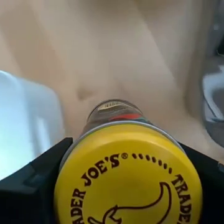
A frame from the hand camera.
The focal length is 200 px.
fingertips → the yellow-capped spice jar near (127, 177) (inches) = 1.6
